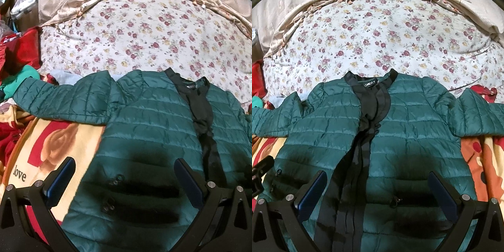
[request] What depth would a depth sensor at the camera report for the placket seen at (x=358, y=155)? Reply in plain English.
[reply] Looking through the camera, the placket seen at (x=358, y=155) is about 21.3 centimetres away.
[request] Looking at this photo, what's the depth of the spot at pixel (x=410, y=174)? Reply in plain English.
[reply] In camera coordinates, the spot at pixel (x=410, y=174) has a depth of 17.9 centimetres.
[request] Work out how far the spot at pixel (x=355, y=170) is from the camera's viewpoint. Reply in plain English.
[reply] The camera sees the spot at pixel (x=355, y=170) at a depth of 19.1 centimetres.
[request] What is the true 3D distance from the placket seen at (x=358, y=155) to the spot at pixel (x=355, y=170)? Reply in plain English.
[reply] As the crow flies, the placket seen at (x=358, y=155) to the spot at pixel (x=355, y=170) is 3.1 centimetres.
